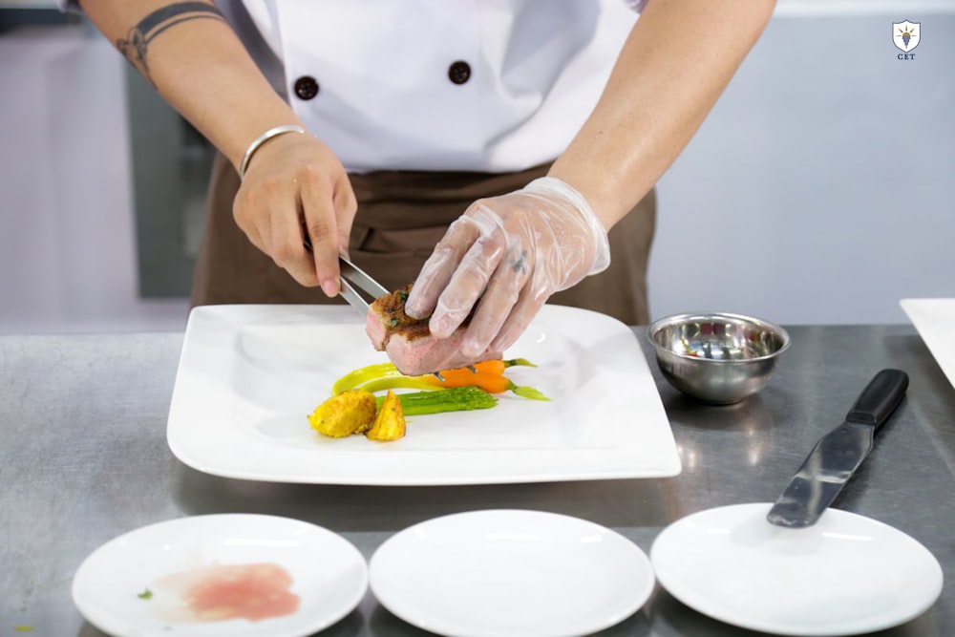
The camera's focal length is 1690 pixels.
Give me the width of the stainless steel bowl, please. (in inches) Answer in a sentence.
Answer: To grasp the stainless steel bowl, the gripper must open about 3.2 inches.
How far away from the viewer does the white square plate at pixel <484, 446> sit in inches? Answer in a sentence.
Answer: In camera coordinates, the white square plate at pixel <484, 446> has a depth of 39.1 inches.
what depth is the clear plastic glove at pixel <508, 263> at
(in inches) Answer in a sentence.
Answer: By my estimate, the clear plastic glove at pixel <508, 263> is 40.0 inches from the camera.
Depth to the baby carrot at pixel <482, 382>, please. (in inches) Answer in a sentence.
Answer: In camera coordinates, the baby carrot at pixel <482, 382> has a depth of 42.4 inches.
